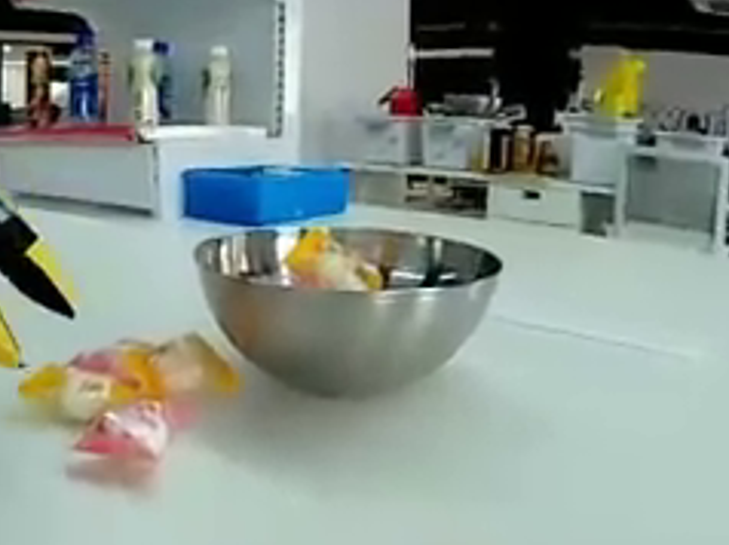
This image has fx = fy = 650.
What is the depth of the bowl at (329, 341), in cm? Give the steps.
Real span: about 15.6 cm
Opposite edges: (212, 312), (482, 312)
Apparent span = 482 - 212 = 270 px
Depth = focal length * real span / apparent span = 650 * 15.6 / 270 = 37.6 cm
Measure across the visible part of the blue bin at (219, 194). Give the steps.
Real span: about 31.3 cm
Opposite edges: (185, 195), (347, 195)
Apparent span = 347 - 185 = 162 px
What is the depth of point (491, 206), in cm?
257.8
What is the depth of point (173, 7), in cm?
141.9
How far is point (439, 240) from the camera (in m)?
0.469
